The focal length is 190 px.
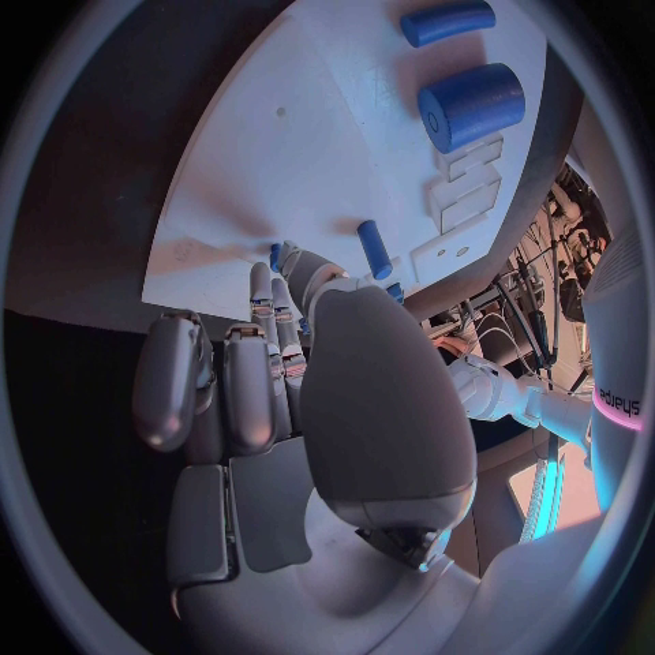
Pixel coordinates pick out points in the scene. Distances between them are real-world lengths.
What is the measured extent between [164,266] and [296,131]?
13.8cm

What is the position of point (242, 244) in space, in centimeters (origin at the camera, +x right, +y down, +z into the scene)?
(-6.6, -5.4, 13.7)

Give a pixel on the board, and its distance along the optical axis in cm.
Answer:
[314, 165], 9.9 cm

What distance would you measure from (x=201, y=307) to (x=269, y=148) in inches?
6.78

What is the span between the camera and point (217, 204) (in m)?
0.099

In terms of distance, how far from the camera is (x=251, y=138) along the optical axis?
0.241ft

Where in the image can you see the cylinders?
(471, 105)

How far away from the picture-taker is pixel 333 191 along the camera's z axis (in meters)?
0.119

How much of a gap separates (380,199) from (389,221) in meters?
0.030

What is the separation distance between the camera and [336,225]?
0.150 metres

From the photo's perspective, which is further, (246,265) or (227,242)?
(246,265)

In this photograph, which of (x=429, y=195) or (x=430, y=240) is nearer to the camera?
(x=429, y=195)

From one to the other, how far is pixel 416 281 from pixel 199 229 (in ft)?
1.044

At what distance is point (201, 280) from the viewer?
15.6cm

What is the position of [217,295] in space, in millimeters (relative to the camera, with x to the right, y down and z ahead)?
(-118, -28, 186)

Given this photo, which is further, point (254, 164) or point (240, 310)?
point (240, 310)

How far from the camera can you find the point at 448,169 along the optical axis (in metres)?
0.103

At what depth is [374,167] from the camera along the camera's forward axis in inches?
4.21

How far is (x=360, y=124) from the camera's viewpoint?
3.17 inches
